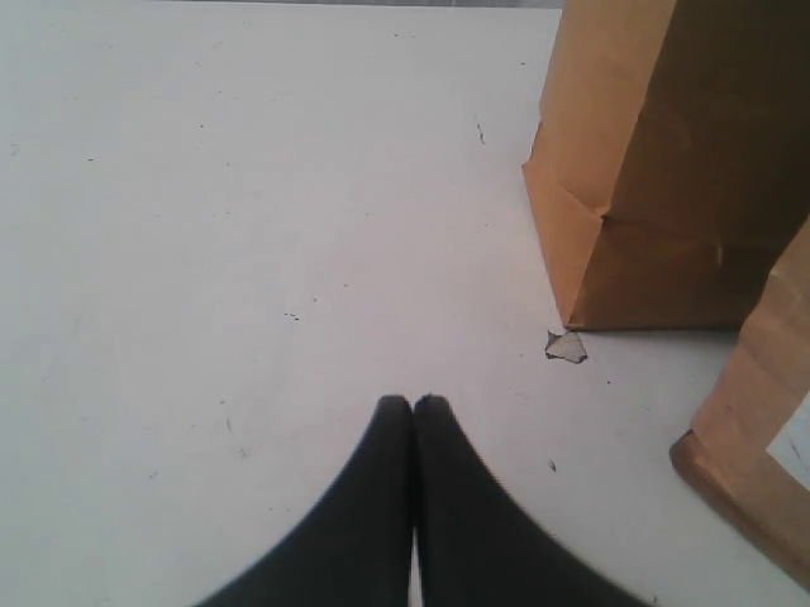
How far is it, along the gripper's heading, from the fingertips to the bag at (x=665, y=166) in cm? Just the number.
15.4
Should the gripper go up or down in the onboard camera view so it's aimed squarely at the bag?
up
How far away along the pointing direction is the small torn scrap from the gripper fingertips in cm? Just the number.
17.9
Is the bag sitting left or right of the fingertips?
right
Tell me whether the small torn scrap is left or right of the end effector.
right
